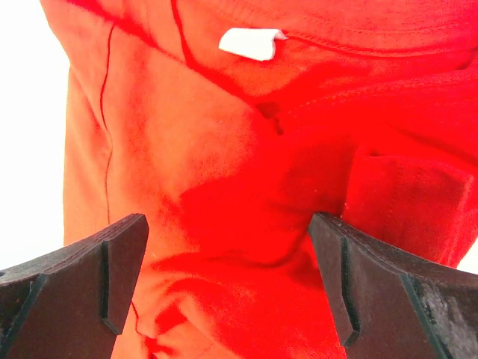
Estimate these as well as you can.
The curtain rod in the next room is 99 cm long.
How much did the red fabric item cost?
I can't tell its price from the photo.
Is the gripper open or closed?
The gripper is open.
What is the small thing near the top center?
A small white tag
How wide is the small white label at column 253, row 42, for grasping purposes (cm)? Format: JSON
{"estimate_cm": 1.3}
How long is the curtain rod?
99 cm
